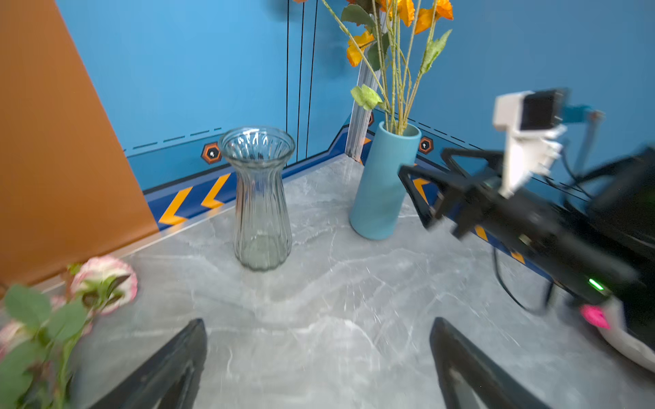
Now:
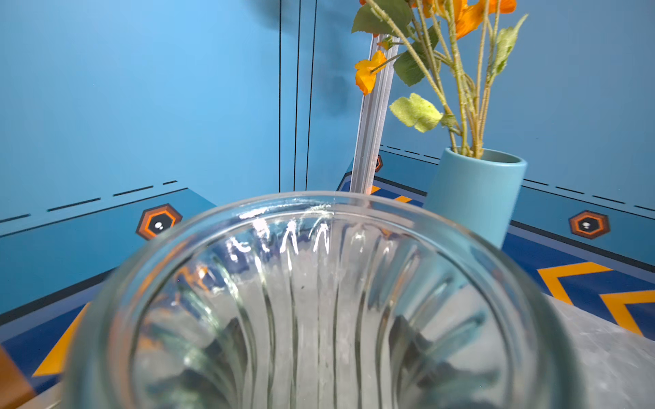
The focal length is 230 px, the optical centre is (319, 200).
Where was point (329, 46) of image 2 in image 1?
[328, 24]
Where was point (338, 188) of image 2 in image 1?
[336, 137]
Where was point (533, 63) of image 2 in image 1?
[488, 50]
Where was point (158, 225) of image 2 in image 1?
[211, 153]
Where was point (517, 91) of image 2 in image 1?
[474, 72]
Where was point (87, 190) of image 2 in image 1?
[178, 131]
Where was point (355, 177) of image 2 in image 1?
[352, 129]
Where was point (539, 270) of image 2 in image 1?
hidden
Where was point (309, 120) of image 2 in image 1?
[311, 85]
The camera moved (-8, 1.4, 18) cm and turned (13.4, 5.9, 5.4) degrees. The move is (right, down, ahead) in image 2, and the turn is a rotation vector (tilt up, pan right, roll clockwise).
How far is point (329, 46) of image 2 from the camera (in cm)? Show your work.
Same point in image 1: (328, 24)
Lens distortion: small, but non-square pixels can throw off triangulation
Depth by eye ≈ 39.9 cm
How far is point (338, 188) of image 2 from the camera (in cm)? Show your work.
Same point in image 1: (336, 137)
Lens distortion: small
Corrected for the turn = (336, 137) rotated by (-13.4, -5.9, -5.4) degrees = (309, 192)
Shift in x = 309 - 338 = -29 px
Pixels from centre = 309 - 319 = -10 px
Depth = (focal length × move right - pixels from centre × move ahead) / shift = (230 × (-8) - (-10) × 18) / (-29) = (-1840 - (-180)) / (-29) = -1660 / (-29) = 57.2 cm
